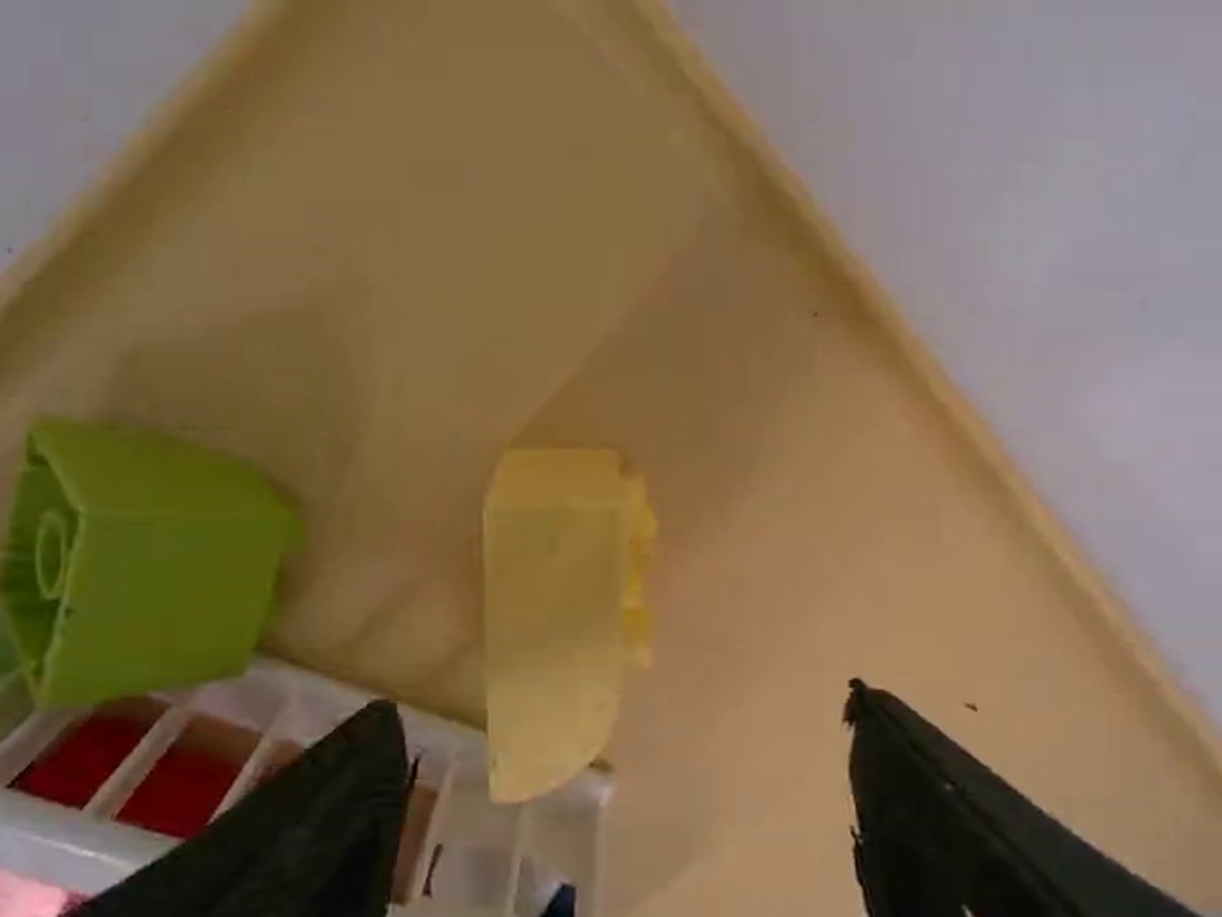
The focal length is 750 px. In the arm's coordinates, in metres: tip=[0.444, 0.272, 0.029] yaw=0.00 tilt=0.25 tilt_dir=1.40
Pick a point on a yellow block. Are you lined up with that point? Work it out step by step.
Yellow block: pixel (552, 631)
Going straight down, the gripper lands at: (625, 667)
Error right in the picture ≈ -0.011 m
Error up in the picture ≈ 0.007 m
Picture right, in the arm's axes = (cos(yaw), sin(yaw)) = (cos(0.00), sin(0.00)) = (1.000, 0.000)
Picture up, in the arm's axes = (-sin(yaw), cos(yaw)) = (0.000, 1.000)
Move = error right × picture right + error up × picture up = -0.011 × (1.000, 0.000) + 0.007 × (0.000, 1.000) = (-0.011, 0.007) m
New position = tip + move = (0.444, 0.272) + (-0.011, 0.007) = (0.433, 0.279) m
Distance to move = √((-0.011)² + 0.007²) = 0.013 m
Lined up (within 0.02 m)? 0.013 < 0.02, so yes
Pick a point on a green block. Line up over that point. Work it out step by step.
Green block: pixel (174, 574)
Going straight down, the gripper lands at: (625, 667)
Error right in the picture ≈ -0.067 m
Error up in the picture ≈ 0.016 m
Picture right, in the arm's axes = (cos(yaw), sin(yaw)) = (cos(0.00), sin(0.00)) = (1.000, 0.000)
Picture up, in the arm's axes = (-sin(yaw), cos(yaw)) = (0.000, 1.000)
Move = error right × picture right + error up × picture up = -0.067 × (1.000, 0.000) + 0.016 × (0.000, 1.000) = (-0.067, 0.016) m
New position = tip + move = (0.444, 0.272) + (-0.067, 0.016) = (0.377, 0.288) m
Distance to move = √((-0.067)² + 0.016²) = 0.069 m
Lined up already (within 0.02 m)? 0.069 ≥ 0.02, so no
